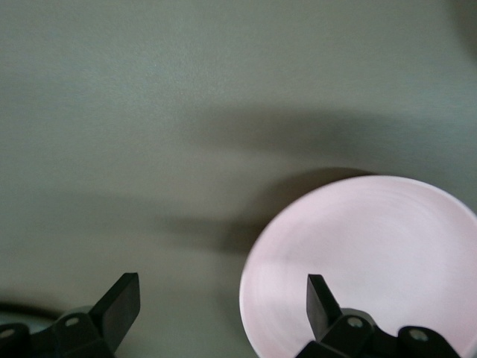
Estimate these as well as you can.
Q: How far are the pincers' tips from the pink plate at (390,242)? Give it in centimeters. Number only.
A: 14.4
